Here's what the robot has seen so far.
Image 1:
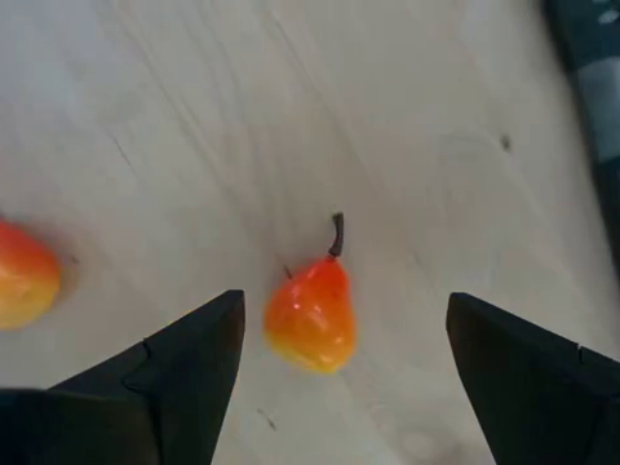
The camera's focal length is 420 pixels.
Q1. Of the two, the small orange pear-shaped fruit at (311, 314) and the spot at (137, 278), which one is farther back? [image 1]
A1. The spot at (137, 278)

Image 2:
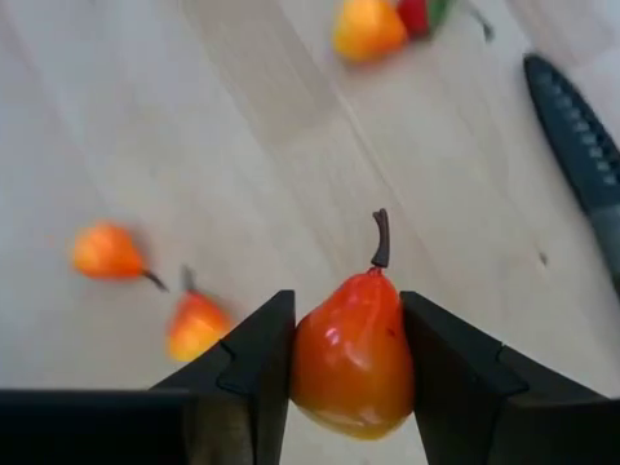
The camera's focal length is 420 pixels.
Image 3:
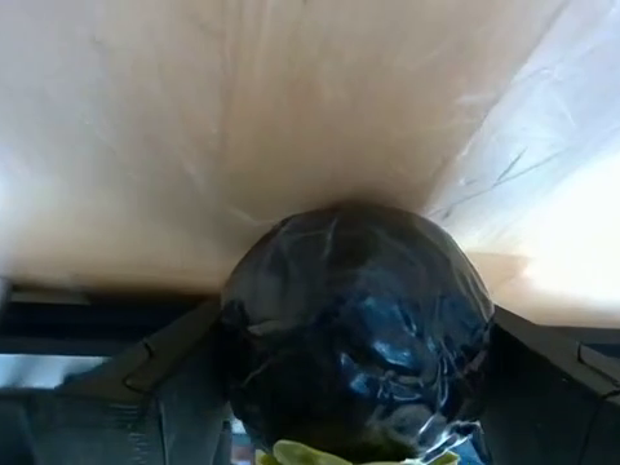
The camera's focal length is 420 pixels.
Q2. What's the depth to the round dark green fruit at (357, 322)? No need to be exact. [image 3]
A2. 69 millimeters

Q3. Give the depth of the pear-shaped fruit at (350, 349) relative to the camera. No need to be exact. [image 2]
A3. 86 millimeters

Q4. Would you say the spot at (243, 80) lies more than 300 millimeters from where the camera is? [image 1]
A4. Nope

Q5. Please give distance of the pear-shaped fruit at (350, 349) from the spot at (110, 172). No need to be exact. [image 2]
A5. 204 millimeters

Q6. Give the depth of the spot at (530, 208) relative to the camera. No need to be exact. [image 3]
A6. 102 millimeters

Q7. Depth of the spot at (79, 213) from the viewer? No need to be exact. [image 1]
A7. 144 millimeters

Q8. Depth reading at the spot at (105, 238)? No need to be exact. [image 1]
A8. 146 millimeters

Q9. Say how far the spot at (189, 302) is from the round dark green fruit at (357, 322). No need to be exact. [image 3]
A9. 93 millimeters

